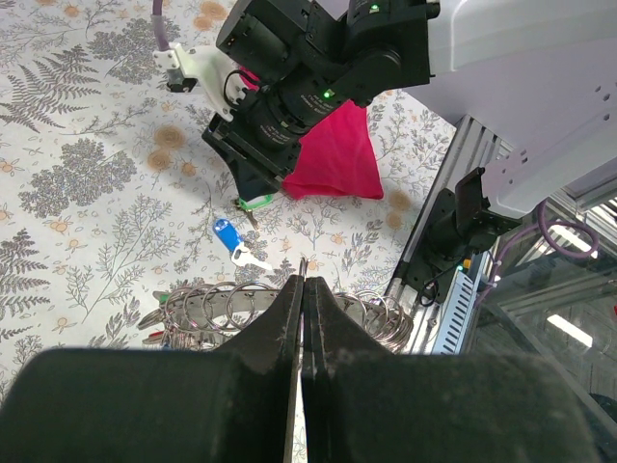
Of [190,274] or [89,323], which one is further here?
[190,274]

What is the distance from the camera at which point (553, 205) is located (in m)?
0.735

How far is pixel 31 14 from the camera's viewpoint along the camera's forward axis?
0.517 meters

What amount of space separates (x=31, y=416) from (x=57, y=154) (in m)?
0.524

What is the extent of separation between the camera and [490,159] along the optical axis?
28.27 inches

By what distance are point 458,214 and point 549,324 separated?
0.292 m

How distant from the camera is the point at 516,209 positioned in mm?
441

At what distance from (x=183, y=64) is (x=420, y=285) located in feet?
1.347

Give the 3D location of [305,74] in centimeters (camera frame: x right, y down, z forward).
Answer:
(-0.5, -13.7, 31.7)

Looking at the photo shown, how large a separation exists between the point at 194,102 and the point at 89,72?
143mm

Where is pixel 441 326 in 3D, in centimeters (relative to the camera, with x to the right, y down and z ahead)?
(18.6, 12.8, 53.4)

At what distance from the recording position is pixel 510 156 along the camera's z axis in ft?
1.406

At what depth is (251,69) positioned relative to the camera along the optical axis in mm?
314

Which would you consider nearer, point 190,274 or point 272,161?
point 272,161

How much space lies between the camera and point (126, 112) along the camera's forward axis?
50.6 cm

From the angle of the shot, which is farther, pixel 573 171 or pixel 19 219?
pixel 19 219

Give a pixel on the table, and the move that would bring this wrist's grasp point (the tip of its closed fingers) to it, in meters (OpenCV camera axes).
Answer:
(86, 182), offset (-0.269, -0.084, 0.301)

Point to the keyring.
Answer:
[217,307]

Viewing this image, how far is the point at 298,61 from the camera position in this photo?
1.017 feet
